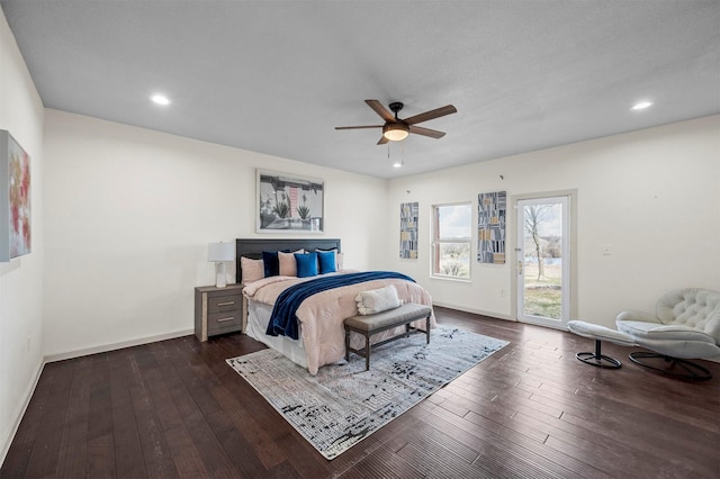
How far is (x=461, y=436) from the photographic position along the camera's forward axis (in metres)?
2.03

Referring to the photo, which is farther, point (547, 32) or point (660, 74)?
point (660, 74)

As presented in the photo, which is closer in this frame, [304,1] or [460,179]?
[304,1]

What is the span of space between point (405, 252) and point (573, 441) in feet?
15.2

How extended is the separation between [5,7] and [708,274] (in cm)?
646

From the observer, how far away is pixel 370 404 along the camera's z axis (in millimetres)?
2420

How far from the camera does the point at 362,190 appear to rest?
6.38 meters

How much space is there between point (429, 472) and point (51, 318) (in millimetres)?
3995

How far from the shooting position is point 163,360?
3.23 m

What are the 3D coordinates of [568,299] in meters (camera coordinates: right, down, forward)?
(3.02, 0.87, 4.32)

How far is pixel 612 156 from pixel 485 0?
11.3 feet

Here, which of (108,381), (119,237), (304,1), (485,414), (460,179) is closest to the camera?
(304,1)

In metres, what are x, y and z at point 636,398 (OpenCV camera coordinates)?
(2.31, 1.33, 2.49)

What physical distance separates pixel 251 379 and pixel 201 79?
274cm

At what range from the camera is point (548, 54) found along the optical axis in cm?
219

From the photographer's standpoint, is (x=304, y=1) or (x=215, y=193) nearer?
(x=304, y=1)

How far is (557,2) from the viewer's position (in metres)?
1.73

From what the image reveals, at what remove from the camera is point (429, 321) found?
3.79m

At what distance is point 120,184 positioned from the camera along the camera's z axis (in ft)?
11.7

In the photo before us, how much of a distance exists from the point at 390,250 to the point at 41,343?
5525 millimetres

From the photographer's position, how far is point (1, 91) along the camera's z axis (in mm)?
1814

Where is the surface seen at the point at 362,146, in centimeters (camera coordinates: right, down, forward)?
(4, -137, 442)

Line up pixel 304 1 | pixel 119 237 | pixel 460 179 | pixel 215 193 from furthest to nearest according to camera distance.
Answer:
pixel 460 179
pixel 215 193
pixel 119 237
pixel 304 1
